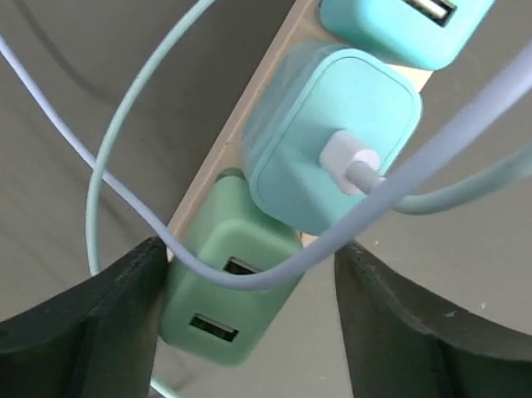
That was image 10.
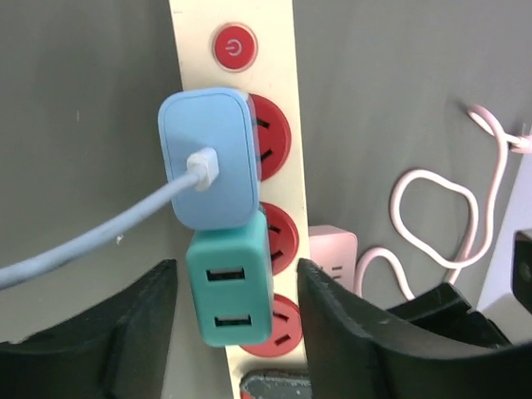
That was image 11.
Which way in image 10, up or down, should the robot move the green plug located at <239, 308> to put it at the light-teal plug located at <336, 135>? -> up
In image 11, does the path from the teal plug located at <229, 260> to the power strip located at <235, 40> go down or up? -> up
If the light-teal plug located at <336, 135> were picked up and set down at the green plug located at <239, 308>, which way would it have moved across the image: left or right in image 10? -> left
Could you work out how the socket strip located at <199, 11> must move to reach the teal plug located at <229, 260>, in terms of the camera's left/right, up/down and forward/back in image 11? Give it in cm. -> right: 1.0 cm / down: 8.6 cm / back: 1.0 cm
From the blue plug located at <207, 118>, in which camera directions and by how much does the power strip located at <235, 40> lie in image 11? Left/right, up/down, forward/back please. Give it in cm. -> right: 0.8 cm / up: 3.4 cm / forward: 2.2 cm
